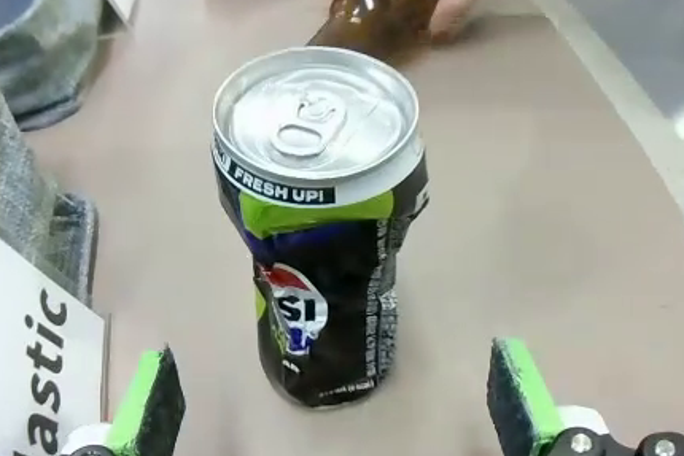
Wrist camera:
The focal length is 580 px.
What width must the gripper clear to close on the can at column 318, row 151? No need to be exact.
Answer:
~5 cm
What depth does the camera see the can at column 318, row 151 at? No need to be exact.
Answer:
~14 cm
